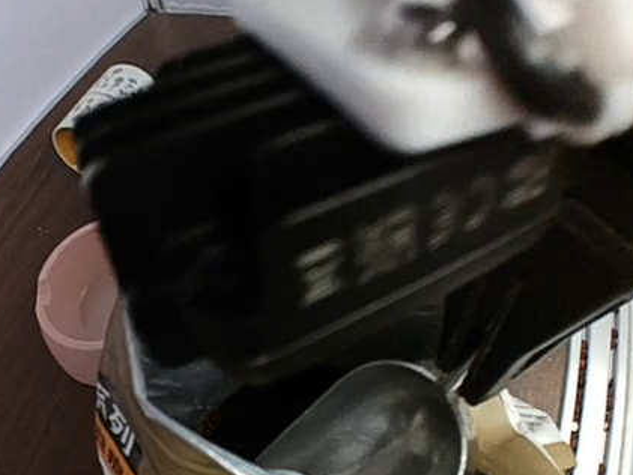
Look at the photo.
Could you tell me how far apart the surface at column 118, row 6 and the surface at column 101, row 281 really are in centimetres?
About 55.5 cm.
Can you tell how far the surface at column 402, row 69 is from the camera in centimetres?
About 3.9 cm.
Judging by depth only, is the surface at column 118, row 6 nearer to the viewer than the surface at column 530, row 131?
No.
I need to know: is the surface at column 215, row 335 nearer the camera than the surface at column 48, row 199 is?
Yes.
From where this photo was taken, how far away is the surface at column 101, row 281 in centimetres?
About 46.2 cm.
How far is the surface at column 575, row 438 from the surface at column 402, row 69 in centimetres?
About 41.0 cm.
Give the depth of the surface at column 575, row 438 relative to the camera. [centimetres]
About 35.0 cm.
